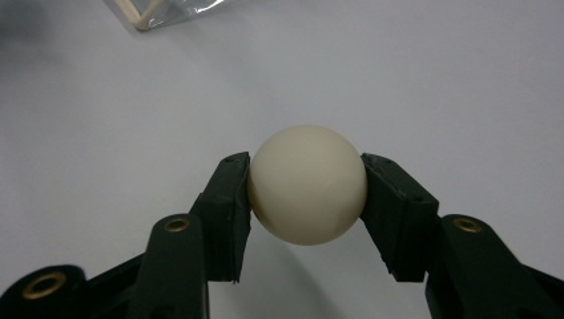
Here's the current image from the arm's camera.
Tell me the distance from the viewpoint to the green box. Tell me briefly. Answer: No green box in view, so I can't say.
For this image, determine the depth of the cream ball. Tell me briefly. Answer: Close to 3.1 in.
